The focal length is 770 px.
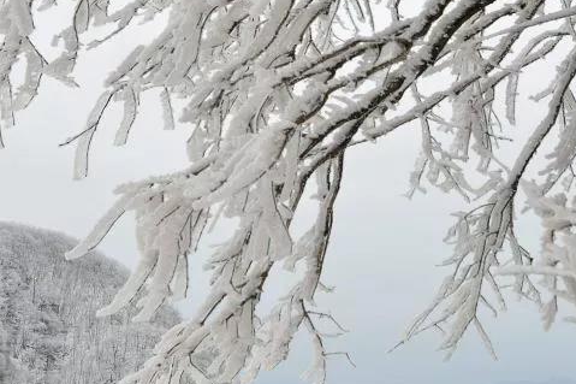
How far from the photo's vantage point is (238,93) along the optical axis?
8.45 ft

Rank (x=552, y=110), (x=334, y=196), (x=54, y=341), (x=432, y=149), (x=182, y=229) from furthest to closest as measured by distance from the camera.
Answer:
1. (x=54, y=341)
2. (x=432, y=149)
3. (x=552, y=110)
4. (x=334, y=196)
5. (x=182, y=229)

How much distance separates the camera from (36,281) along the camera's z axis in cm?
1531

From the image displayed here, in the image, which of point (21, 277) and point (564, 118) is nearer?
point (564, 118)

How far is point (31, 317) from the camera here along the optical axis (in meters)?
14.3

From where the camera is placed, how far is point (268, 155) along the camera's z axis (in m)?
1.84

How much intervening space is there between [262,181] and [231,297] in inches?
18.4

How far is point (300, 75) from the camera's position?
2028 millimetres

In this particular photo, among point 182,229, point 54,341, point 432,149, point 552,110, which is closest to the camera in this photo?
point 182,229

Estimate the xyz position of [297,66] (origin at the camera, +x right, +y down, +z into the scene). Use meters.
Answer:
(0.03, -0.33, 2.00)

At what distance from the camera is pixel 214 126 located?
2.68 meters

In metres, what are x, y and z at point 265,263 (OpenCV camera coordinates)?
(-0.06, 0.19, 2.18)

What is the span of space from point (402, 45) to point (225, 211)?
0.66m

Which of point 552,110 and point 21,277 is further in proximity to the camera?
point 21,277

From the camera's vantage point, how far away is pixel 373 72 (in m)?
2.07

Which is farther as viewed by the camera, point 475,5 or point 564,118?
point 564,118

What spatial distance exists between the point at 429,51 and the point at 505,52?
1.28m

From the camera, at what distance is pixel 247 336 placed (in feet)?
7.49

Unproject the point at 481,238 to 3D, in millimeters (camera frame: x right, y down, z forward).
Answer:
(855, 203, 3375)

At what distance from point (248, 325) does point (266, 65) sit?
0.75 metres

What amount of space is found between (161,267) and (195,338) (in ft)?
1.06

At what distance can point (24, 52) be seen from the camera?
2090 millimetres

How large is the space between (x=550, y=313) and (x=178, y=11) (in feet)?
7.63
